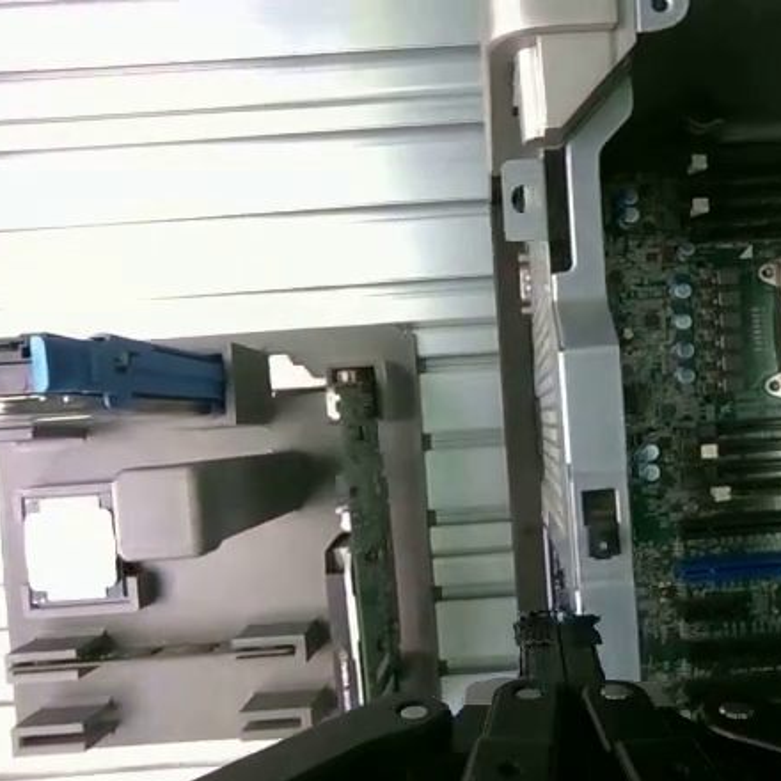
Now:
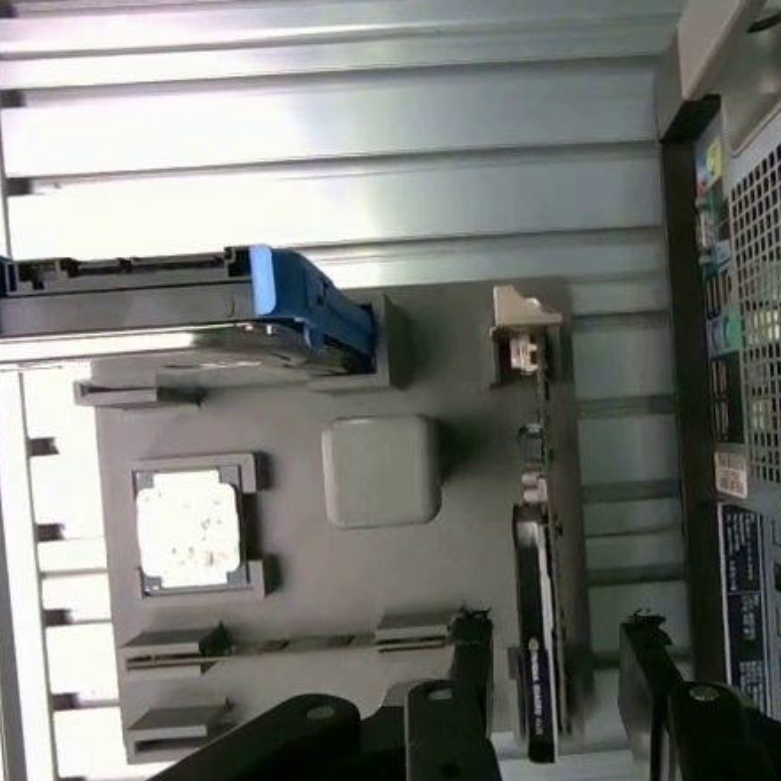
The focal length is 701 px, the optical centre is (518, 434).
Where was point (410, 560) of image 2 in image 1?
[273, 576]
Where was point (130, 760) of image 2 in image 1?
[15, 754]
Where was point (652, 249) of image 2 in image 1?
[491, 297]
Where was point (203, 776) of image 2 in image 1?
on the gripper
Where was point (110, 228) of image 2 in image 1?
[8, 279]
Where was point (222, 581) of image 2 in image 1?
[101, 595]
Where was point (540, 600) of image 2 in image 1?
[347, 617]
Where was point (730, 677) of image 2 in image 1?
hidden
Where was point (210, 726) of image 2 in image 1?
[89, 724]
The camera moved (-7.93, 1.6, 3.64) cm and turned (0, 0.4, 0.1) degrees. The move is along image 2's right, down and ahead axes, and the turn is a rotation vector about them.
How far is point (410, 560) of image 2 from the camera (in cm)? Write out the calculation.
Match in image 1: (273, 576)
Lens distortion: small
Corrected for the turn = (273, 576) rotated by (0, -0.4, -0.1) degrees = (268, 577)
Parallax in x = 268 - 410 = -142 px
Pixels from centre = 268 - 518 = -250 px
Depth = (focal length * move right - pixels from centre * move ahead) / parallax = (701 * (-7.93) - (-250) * 3.64) / (-142) = (-5558.93 - (-910)) / (-142) = -4648.93 / (-142) = 32.7 cm
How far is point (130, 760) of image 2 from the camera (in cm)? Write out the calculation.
Match in image 1: (15, 754)
Lens distortion: small
Corrected for the turn = (15, 754) rotated by (0, -0.4, -0.1) degrees = (8, 757)
Parallax in x = 8 - 130 = -122 px
Pixels from centre = 8 - 518 = -510 px
Depth = (focal length * move right - pixels from centre * move ahead) / parallax = (701 * (-7.93) - (-510) * 3.64) / (-122) = (-5558.93 - (-1856.4)) / (-122) = -3702.53 / (-122) = 30.3 cm
